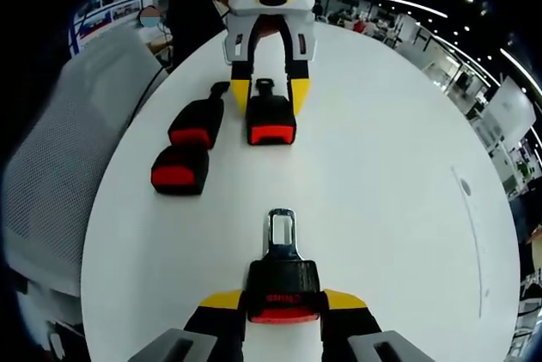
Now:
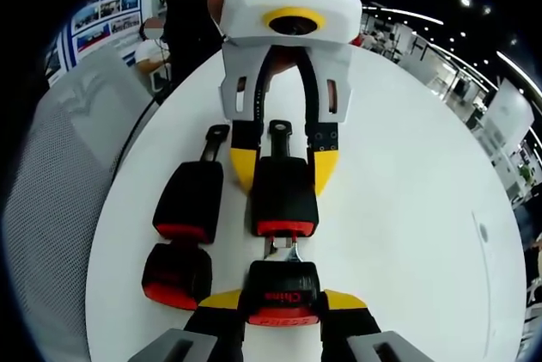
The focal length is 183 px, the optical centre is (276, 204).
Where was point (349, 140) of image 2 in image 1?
[328, 94]
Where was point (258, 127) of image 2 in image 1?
[251, 67]
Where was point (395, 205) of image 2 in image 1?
[366, 139]
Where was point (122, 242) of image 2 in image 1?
[134, 163]
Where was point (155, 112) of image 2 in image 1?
[165, 78]
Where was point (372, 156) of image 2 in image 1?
[347, 106]
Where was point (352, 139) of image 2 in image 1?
[331, 94]
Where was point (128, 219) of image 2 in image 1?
[142, 147]
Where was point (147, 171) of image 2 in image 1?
[160, 115]
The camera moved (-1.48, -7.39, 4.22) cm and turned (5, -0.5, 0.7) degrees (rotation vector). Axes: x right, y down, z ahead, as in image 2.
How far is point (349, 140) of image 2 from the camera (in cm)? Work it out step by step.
Match in image 1: (328, 94)
Lens distortion: too large to triangulate
Depth by eye ≈ 23.3 cm
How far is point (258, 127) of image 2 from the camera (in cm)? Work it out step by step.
Match in image 1: (251, 67)
Lens distortion: too large to triangulate
Depth by eye ≈ 13.4 cm
